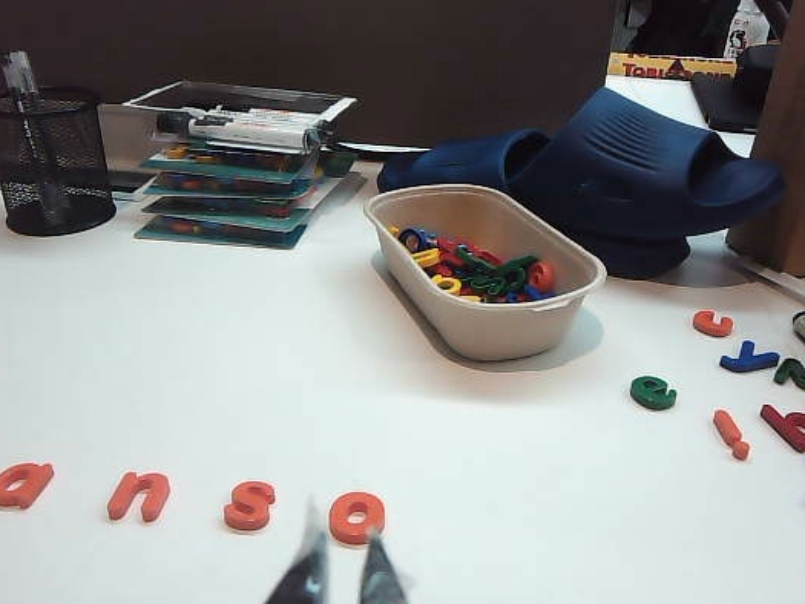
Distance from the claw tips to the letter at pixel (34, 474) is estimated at 27.9 centimeters.
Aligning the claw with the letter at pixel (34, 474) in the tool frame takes 16.4 centimeters left and 16.0 centimeters down.
